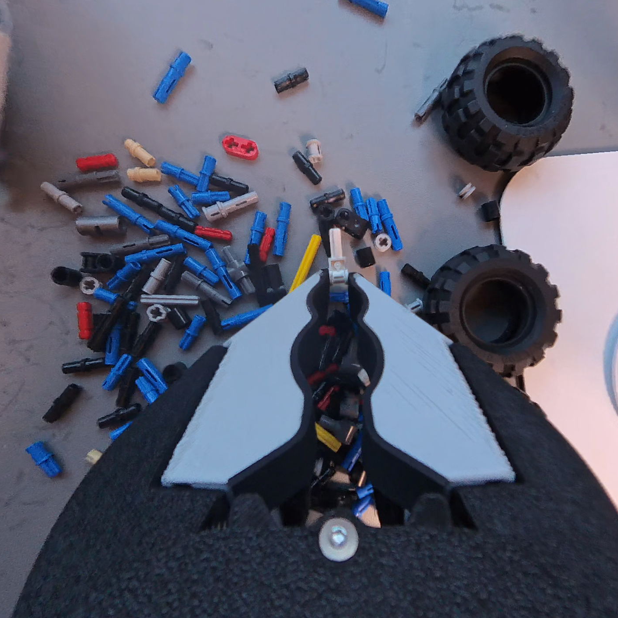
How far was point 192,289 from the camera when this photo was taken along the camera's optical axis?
0.16 meters

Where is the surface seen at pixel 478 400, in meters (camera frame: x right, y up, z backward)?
(0.038, -0.021, -0.076)

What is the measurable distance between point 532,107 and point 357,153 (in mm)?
82

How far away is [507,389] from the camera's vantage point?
7.8cm

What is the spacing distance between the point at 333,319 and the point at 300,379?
7.3 cm

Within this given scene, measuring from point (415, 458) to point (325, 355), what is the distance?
0.09m

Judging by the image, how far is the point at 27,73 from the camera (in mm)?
165

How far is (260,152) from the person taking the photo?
165 millimetres

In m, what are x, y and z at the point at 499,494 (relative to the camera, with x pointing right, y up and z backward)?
(0.033, -0.032, -0.058)

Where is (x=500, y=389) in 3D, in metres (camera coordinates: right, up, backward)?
(0.045, -0.019, -0.078)

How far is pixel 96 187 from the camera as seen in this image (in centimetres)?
16.3

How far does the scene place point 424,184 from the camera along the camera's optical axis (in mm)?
165

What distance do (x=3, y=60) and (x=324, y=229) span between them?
125 mm

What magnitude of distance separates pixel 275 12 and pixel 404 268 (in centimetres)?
13.4

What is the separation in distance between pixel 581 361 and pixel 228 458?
6.72 inches

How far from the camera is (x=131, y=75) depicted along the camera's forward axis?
166mm

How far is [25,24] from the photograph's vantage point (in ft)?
0.55

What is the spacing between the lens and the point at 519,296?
0.14 m
